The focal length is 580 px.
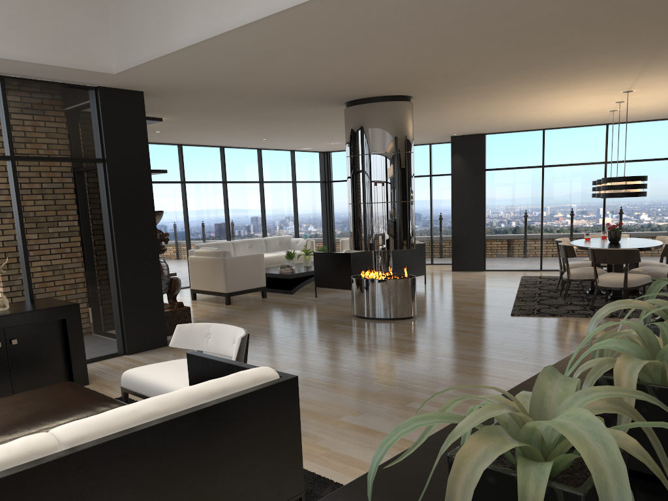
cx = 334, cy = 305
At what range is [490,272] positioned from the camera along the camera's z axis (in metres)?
11.6

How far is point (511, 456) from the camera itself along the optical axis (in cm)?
65

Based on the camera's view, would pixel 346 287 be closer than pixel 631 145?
Yes

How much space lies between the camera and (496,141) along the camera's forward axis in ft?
37.3

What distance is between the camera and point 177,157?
10.9 m

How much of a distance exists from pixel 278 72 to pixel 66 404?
3674 mm

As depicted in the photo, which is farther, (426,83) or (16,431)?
(426,83)

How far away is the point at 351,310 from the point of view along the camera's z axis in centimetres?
818

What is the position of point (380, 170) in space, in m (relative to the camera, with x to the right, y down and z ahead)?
(0.57, -1.65, 7.02)

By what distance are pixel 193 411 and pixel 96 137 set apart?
15.0 feet

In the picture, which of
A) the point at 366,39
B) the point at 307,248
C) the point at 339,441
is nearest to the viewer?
the point at 339,441

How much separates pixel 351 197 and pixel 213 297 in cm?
365

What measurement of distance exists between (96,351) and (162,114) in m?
3.34

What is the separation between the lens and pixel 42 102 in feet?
17.7

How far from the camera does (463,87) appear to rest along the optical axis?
6571 mm

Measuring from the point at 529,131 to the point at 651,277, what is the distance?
15.0ft

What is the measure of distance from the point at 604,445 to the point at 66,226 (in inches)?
234

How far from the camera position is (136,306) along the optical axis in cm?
616

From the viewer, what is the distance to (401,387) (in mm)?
4683

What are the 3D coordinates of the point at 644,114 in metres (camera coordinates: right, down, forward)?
(5.16, -3.18, 9.57)

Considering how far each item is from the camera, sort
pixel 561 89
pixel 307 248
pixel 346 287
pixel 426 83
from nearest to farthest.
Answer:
pixel 426 83, pixel 561 89, pixel 346 287, pixel 307 248

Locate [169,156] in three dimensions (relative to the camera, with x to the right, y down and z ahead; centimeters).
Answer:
(-308, -280, 1082)
